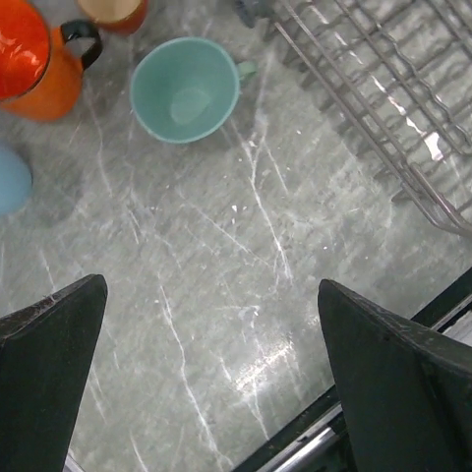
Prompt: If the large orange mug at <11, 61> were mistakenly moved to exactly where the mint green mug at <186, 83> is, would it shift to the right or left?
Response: right

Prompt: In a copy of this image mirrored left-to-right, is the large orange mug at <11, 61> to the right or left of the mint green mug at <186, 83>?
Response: right

